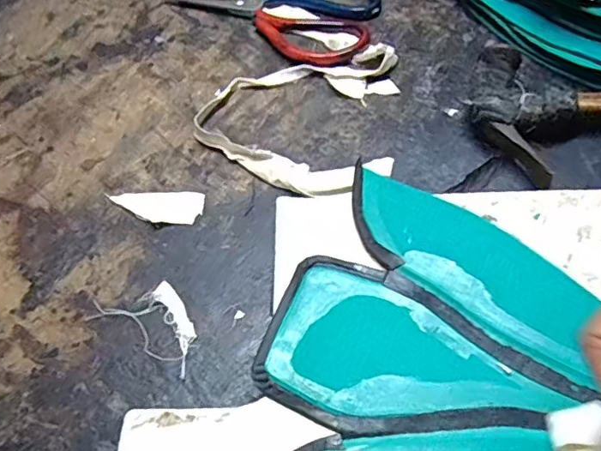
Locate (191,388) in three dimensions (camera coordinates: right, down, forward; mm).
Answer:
(-64, 96, 324)

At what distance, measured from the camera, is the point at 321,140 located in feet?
1.353

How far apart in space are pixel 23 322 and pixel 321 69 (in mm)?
285

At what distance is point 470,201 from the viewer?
1.146 ft

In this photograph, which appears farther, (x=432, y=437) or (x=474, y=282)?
(x=474, y=282)

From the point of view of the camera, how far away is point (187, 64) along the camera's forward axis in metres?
0.466

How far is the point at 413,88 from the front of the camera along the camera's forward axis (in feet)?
1.415

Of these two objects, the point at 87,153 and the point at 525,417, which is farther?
the point at 87,153

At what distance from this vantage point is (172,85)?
0.454m

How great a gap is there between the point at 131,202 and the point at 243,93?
0.417 ft

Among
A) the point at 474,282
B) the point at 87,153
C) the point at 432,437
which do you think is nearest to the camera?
the point at 432,437

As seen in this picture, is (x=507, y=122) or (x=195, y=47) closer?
(x=507, y=122)

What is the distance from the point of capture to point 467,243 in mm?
317

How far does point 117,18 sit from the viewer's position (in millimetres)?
503

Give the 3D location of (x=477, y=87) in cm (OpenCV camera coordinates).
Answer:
(12.7, -10.0, 38.8)

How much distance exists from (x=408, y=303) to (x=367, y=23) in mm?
276

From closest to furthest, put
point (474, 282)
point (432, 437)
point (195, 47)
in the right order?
point (432, 437), point (474, 282), point (195, 47)

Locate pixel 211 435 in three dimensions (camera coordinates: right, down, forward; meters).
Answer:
(-0.047, 0.111, 0.288)

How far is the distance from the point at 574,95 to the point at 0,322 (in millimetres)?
413

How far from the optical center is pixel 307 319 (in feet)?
1.026

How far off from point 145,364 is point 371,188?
17.8 cm

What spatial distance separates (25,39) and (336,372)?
416mm

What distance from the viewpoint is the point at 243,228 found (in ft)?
1.242
